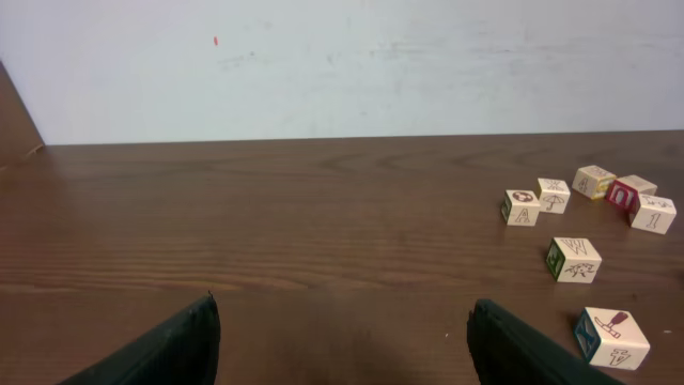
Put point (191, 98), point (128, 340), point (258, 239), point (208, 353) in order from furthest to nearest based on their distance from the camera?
point (191, 98)
point (258, 239)
point (128, 340)
point (208, 353)

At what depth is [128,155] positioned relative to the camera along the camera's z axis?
58.0 cm

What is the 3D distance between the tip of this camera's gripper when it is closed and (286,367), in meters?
0.193

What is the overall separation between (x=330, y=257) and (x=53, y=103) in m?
0.577

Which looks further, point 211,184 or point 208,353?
point 211,184

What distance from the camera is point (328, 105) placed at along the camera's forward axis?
579 millimetres

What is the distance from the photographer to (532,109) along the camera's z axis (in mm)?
577

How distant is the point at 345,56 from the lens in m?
0.537

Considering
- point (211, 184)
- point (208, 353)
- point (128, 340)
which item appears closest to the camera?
point (208, 353)

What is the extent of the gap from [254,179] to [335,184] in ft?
0.385

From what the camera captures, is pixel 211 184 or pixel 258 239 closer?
pixel 258 239

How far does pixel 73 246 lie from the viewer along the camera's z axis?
15.09 inches

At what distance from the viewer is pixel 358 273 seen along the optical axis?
1.103ft

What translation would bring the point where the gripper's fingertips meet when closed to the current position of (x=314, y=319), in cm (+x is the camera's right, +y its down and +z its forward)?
(-2.4, 7.3, 19.8)

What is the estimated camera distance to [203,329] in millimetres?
88

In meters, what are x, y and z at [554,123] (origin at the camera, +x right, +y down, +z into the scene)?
(0.360, -0.120, 0.590)

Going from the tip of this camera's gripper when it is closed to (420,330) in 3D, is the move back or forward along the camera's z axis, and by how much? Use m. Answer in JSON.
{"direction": "forward", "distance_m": 0.185}

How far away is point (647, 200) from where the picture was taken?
0.371m

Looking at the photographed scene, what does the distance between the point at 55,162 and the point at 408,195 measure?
1.896 ft

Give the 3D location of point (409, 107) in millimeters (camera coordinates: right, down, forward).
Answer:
(109, -143, 579)

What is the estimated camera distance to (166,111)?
1.930 feet

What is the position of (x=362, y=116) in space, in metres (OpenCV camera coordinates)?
(0.031, -0.131, 0.588)

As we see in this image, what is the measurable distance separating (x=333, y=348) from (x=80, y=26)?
592 mm

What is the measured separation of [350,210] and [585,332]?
256 millimetres

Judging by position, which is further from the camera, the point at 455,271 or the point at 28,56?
the point at 28,56

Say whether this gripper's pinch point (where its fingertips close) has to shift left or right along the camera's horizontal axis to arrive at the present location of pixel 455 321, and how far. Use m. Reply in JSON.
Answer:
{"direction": "right", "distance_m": 0.094}

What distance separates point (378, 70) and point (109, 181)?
1.441ft
